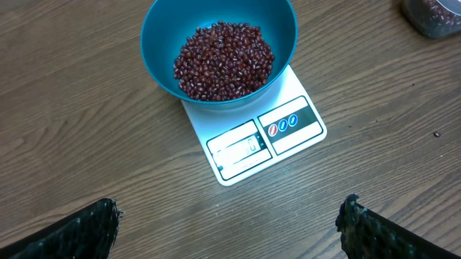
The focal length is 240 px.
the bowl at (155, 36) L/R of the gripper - Left
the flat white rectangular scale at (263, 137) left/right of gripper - Right
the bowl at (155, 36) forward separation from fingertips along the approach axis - 218mm
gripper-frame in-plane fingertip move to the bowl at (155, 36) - Left 87mm, then up 52mm
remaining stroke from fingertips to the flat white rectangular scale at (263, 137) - 192mm
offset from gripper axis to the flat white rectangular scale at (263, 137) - Right 41mm, then down 66mm
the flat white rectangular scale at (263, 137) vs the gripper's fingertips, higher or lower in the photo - Higher
